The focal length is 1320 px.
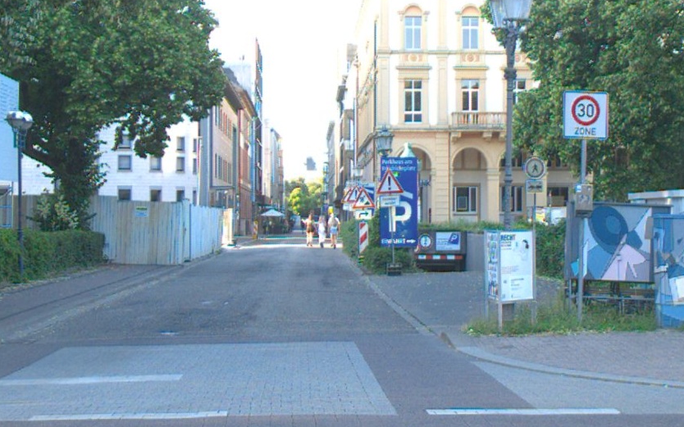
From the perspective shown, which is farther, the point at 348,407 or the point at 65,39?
the point at 65,39

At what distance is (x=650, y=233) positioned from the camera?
17886 millimetres

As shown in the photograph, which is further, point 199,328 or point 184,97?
point 184,97

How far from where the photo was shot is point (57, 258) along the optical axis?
35.2m

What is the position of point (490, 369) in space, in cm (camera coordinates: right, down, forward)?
(148, 148, 1325)

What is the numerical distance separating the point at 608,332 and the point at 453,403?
6289 mm

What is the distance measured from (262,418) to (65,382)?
3482 mm

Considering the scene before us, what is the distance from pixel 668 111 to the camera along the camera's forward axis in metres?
50.5

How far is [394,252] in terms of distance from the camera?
128 feet

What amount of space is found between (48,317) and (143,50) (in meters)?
18.8

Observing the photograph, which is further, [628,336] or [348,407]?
[628,336]

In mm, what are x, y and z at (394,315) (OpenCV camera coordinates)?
(880, 1629, 22259)

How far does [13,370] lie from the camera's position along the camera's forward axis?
1402 centimetres

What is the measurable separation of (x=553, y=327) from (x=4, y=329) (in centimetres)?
771

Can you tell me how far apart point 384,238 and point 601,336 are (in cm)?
2358

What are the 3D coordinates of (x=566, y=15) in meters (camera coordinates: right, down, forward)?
(8.59, -7.22, 50.53)

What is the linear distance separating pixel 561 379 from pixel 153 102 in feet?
115

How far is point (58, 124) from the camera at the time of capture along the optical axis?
41.0 metres

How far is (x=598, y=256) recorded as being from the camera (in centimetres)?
1792

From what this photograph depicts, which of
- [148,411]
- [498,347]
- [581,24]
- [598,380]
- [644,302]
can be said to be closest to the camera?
[148,411]

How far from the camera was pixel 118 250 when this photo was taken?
144 feet

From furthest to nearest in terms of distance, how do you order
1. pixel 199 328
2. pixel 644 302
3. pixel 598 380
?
pixel 199 328, pixel 644 302, pixel 598 380

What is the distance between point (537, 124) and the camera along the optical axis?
52296 mm
